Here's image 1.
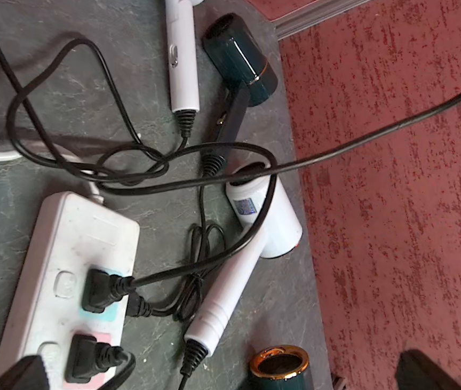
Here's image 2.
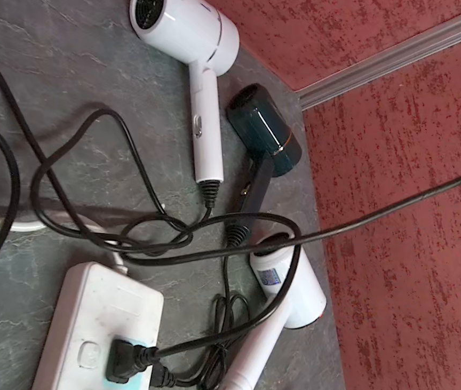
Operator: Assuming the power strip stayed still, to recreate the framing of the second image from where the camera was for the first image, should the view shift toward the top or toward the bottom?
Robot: Toward the top.
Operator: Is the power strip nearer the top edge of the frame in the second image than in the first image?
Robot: No.
